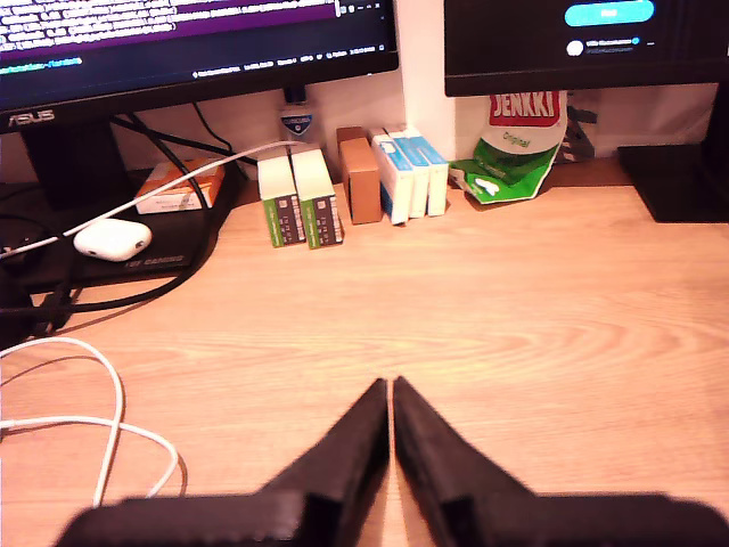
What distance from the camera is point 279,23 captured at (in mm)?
462

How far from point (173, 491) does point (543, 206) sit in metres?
0.400

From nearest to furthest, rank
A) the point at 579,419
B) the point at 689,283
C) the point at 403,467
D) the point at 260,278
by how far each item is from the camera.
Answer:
the point at 403,467 < the point at 579,419 < the point at 689,283 < the point at 260,278

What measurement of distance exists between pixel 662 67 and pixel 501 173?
0.569ft

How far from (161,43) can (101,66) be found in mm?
53

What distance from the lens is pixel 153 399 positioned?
0.319m

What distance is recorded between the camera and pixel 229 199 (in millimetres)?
567

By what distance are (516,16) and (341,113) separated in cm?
22.7

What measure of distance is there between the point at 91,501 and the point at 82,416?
2.60 inches

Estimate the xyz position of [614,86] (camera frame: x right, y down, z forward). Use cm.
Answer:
(19.9, -16.7, 43.6)

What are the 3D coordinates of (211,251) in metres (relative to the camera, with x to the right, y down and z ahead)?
(-0.155, -0.031, 0.482)

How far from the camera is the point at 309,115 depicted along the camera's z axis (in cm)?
57.9

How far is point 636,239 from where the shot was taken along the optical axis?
1.414 feet

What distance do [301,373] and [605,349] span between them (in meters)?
0.191

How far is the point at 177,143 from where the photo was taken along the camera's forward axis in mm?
581

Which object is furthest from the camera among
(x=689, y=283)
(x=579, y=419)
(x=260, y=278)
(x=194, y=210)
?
(x=194, y=210)

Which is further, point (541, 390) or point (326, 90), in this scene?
point (326, 90)

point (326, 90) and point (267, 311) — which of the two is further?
point (326, 90)

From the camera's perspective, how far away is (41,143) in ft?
1.693

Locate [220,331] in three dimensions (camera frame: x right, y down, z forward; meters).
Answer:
(-0.114, 0.034, 0.373)

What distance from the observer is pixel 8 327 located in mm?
375

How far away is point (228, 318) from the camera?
38.7 centimetres
